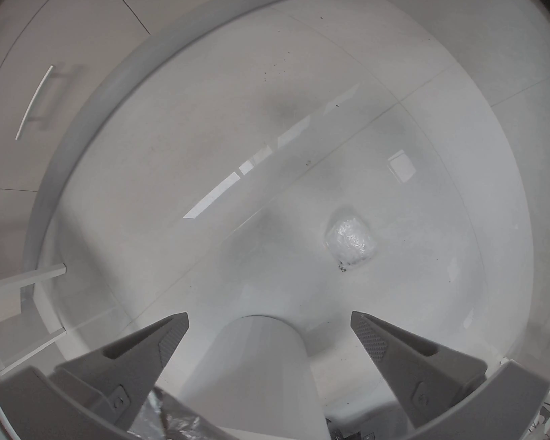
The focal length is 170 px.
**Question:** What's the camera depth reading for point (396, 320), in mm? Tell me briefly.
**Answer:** I'd say 293 mm.

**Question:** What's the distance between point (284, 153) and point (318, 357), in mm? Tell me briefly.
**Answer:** Close to 409 mm.

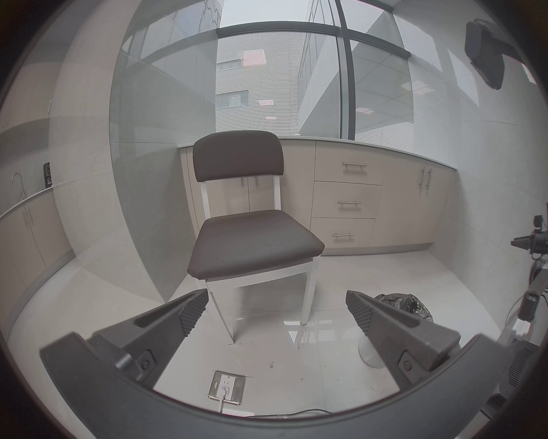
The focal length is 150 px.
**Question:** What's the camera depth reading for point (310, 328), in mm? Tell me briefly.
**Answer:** I'd say 567 mm.

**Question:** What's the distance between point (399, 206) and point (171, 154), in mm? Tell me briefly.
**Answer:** Close to 1450 mm.

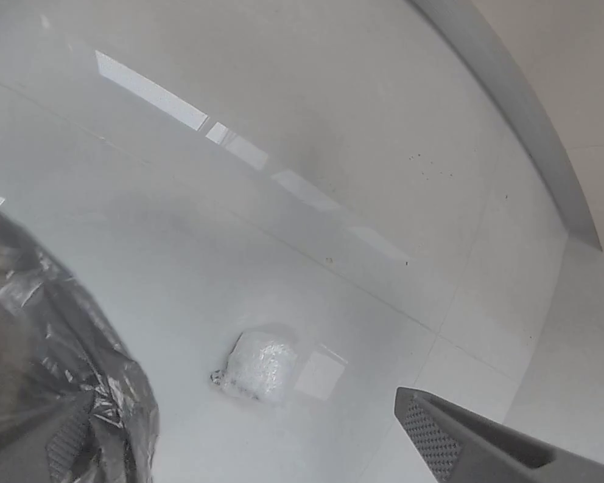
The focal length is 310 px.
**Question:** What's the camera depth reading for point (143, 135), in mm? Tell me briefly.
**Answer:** I'd say 269 mm.

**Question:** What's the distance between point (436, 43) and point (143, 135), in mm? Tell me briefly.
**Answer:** Close to 485 mm.

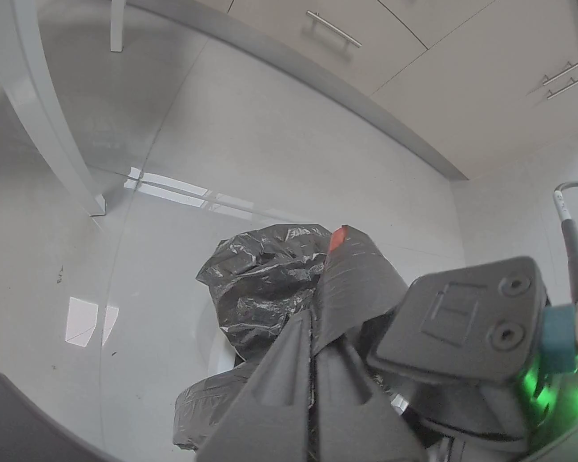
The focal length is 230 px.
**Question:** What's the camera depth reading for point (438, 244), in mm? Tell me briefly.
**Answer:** I'd say 835 mm.

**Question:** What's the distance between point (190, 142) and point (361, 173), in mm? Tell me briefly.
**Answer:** Close to 485 mm.

